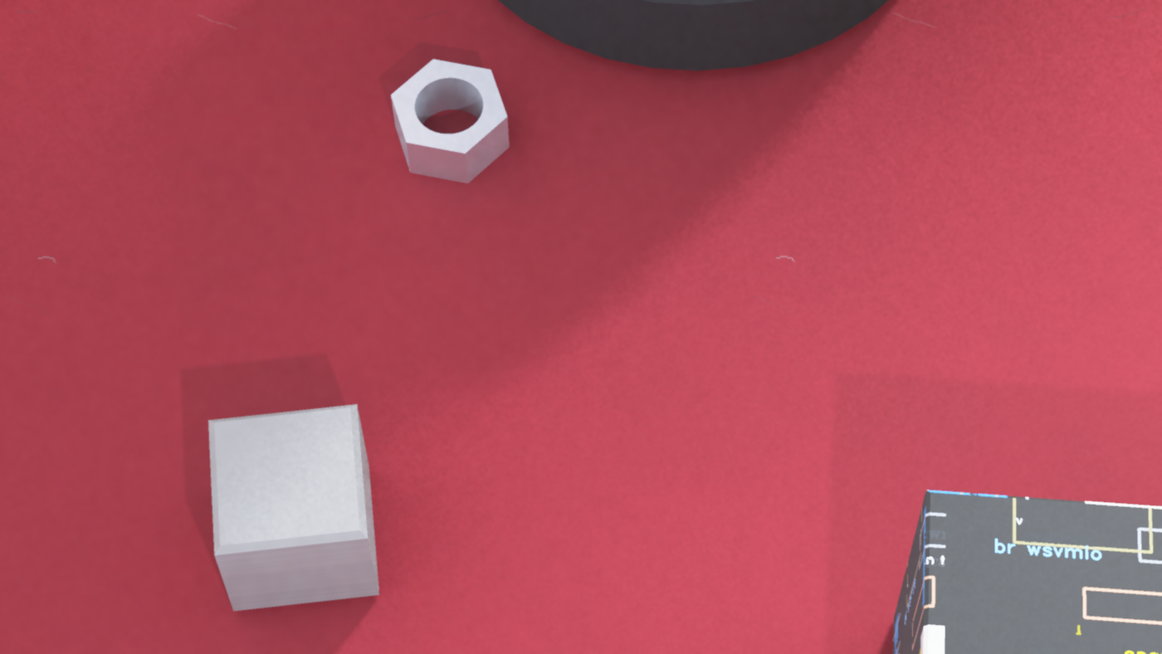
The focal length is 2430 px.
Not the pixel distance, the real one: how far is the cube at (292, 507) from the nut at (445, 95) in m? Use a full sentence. A straight line from the cube at (292, 507) to the nut at (445, 95) would be 0.132 meters long.
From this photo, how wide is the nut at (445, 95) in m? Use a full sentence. The nut at (445, 95) is roughly 0.027 meters across.
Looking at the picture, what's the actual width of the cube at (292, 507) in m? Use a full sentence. The real-world width of the cube at (292, 507) is close to 0.034 meters.
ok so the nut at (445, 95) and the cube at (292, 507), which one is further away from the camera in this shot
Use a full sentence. Comparing the cube at (292, 507) and the nut at (445, 95), the more distant object is the nut.
